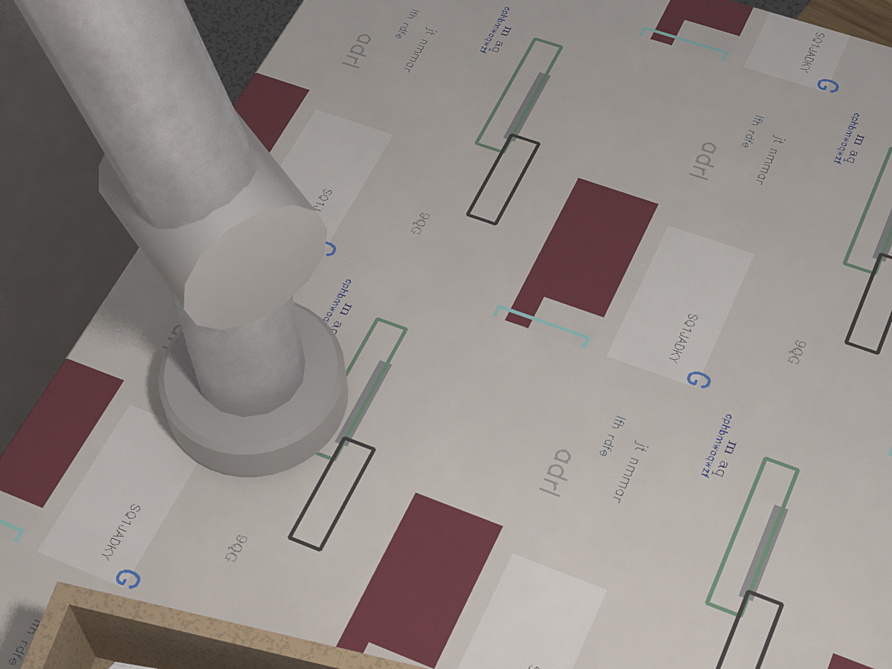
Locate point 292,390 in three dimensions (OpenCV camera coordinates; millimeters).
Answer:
(-93, 34, 1083)

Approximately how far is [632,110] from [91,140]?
1.963 ft

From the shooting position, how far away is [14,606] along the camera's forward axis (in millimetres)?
1056

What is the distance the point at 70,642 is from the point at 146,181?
0.275 metres

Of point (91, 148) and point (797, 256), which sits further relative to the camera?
point (91, 148)

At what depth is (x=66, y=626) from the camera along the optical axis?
97.6 centimetres

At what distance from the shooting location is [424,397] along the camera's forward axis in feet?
3.689

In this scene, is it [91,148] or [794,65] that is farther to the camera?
[91,148]

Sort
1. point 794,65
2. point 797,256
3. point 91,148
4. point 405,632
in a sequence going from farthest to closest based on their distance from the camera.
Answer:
1. point 91,148
2. point 794,65
3. point 797,256
4. point 405,632

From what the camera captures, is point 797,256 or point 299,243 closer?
point 299,243

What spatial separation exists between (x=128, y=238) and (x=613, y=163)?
699 mm

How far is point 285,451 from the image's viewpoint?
107.7cm

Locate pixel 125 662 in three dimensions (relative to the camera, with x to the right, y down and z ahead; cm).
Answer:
(-18.4, 18.8, 102.7)

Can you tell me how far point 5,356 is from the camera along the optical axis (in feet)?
5.315

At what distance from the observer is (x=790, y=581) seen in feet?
3.430

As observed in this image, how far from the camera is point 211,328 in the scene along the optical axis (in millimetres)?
1003

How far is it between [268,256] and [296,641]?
0.206 metres

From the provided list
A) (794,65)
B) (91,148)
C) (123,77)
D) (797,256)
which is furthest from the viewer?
(91,148)

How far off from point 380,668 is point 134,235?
0.868 ft

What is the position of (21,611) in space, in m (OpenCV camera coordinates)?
(-0.250, 0.163, 1.054)

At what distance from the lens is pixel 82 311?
173.3 centimetres

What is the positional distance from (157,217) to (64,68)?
4.98 inches

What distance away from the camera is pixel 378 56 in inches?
50.50
